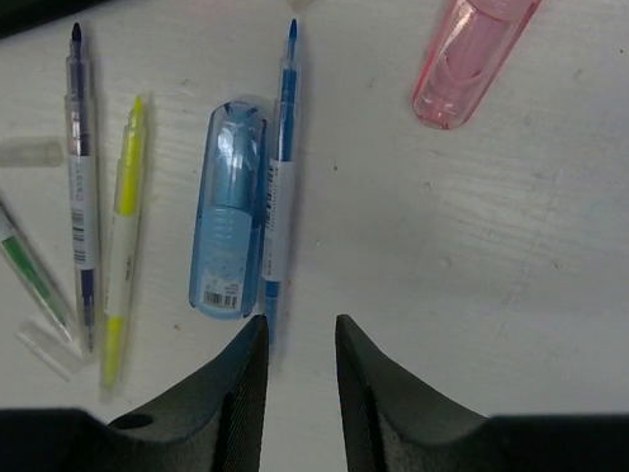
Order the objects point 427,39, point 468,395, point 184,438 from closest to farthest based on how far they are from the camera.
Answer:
point 184,438
point 427,39
point 468,395

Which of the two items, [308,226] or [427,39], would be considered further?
[308,226]

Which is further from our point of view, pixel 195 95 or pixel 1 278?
pixel 1 278

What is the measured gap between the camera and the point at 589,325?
20.0 centimetres

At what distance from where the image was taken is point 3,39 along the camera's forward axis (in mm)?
181

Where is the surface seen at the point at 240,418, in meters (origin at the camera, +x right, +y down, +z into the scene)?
(-0.013, 0.033, 0.087)

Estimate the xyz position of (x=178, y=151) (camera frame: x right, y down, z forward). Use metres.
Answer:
(-0.052, -0.032, 0.190)

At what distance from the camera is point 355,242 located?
19.7 centimetres

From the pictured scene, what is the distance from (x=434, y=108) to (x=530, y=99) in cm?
3.4

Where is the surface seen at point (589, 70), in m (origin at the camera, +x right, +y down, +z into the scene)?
(0.090, -0.054, 0.166)

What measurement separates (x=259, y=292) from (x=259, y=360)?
8.8 centimetres

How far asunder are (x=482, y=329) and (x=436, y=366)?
26mm

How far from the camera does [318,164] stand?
186 mm

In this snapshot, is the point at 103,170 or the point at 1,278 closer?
the point at 103,170

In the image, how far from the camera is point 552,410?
21.7 centimetres

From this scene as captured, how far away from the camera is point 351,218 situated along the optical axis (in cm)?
19.3

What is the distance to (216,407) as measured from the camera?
8.2cm

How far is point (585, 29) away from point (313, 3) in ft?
0.286

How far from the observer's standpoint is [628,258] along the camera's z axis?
18.8 centimetres

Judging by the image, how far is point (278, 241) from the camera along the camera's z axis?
0.629ft

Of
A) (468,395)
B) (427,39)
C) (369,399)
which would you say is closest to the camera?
(369,399)

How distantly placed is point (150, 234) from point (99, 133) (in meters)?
0.043

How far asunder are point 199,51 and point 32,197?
95 millimetres
